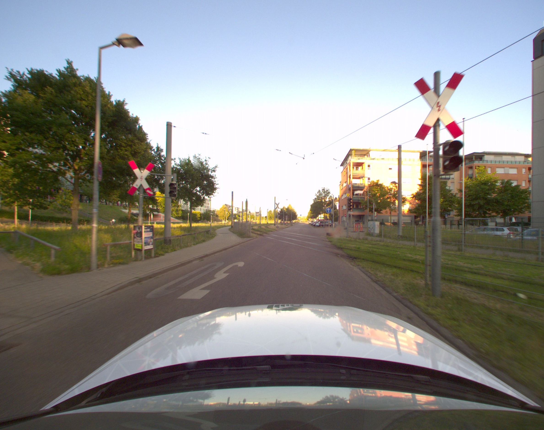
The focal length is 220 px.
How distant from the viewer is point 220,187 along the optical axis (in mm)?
32931

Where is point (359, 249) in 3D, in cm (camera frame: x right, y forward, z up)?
(448, 1111, -174)

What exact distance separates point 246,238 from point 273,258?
876cm

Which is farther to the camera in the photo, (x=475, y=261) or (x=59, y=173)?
(x=59, y=173)

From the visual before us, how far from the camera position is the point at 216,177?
31740 mm

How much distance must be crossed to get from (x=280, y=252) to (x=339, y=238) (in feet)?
28.9

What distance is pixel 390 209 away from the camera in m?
24.2

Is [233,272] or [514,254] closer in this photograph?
[233,272]

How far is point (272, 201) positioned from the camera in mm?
57880

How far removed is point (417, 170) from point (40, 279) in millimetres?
57844

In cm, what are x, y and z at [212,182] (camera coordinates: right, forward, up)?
(-814, 3096, 439)

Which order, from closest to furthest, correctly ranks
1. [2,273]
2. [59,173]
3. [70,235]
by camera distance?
[2,273] < [70,235] < [59,173]

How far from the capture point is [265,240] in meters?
17.5

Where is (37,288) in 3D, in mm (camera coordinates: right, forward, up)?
(-4967, 4914, -1559)

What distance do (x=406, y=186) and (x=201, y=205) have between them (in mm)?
42774

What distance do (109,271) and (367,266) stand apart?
7.57m

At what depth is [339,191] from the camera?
6362 cm

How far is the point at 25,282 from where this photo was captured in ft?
17.5

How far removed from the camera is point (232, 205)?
38.5 metres

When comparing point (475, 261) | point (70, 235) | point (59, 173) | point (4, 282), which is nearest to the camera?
point (4, 282)

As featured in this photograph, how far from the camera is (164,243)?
12.9m

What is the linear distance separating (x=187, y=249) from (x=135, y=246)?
7.38 feet

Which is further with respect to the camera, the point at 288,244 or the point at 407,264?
the point at 288,244
